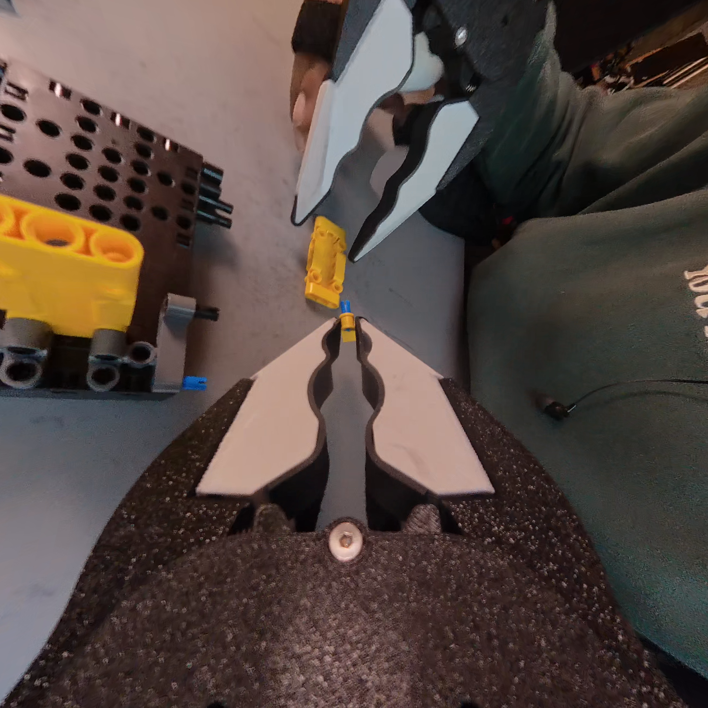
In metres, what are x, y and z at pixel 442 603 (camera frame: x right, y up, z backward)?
(0.013, -0.038, -0.045)

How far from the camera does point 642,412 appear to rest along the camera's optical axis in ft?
0.62

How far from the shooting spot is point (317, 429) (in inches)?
3.09

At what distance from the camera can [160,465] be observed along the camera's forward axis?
0.228ft

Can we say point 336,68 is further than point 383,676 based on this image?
Yes

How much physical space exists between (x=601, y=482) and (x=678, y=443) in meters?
0.05

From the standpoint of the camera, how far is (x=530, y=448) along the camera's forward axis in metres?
0.21

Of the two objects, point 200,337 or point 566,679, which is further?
point 200,337

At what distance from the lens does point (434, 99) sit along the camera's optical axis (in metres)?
0.18

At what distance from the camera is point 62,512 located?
9.8 cm

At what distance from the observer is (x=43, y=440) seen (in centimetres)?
9.9

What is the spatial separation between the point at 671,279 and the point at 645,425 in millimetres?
99

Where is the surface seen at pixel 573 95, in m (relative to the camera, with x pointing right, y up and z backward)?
(0.210, 0.248, -0.285)

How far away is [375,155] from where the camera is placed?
10.15 inches

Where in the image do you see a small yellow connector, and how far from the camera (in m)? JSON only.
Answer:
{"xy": [347, 331], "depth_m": 0.146}

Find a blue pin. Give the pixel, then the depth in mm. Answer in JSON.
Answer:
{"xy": [345, 305], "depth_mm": 150}

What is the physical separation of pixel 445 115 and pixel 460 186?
16.7 centimetres

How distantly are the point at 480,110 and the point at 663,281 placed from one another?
6.61 inches

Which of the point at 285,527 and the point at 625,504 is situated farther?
the point at 625,504
